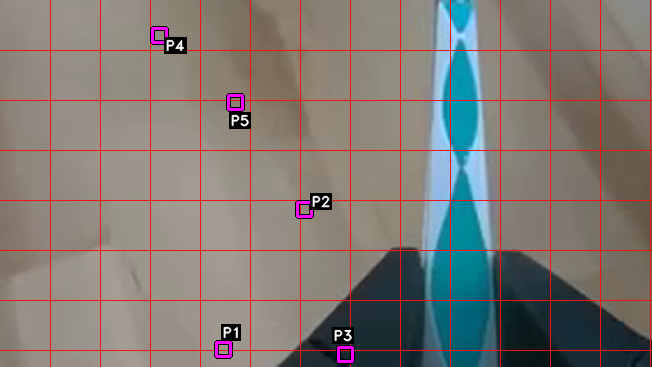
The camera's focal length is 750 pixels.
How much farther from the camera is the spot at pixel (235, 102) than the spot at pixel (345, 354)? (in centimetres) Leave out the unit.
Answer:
26.8
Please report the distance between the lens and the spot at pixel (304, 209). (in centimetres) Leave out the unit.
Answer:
31.5
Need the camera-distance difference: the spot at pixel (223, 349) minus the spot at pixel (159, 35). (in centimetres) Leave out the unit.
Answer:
-6.9
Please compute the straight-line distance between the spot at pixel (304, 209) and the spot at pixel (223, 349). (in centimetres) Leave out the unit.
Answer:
6.5
